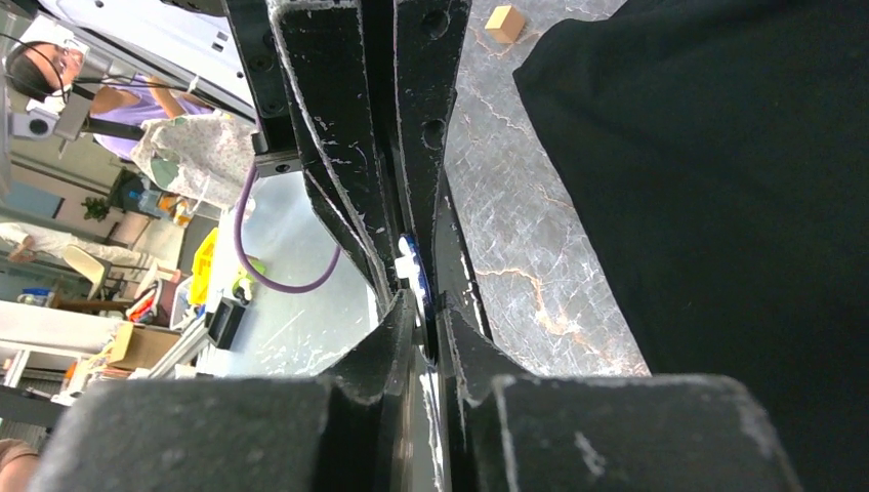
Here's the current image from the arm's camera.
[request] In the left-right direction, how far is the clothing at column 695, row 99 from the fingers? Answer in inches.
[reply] I'd say 6.7 inches to the right.
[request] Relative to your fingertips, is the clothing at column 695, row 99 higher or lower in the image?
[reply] The clothing at column 695, row 99 is higher in the image.
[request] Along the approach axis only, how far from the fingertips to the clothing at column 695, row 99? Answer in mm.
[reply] Approximately 169 millimeters.
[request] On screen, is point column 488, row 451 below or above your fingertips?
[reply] In the camera image, point column 488, row 451 is below the fingertips.
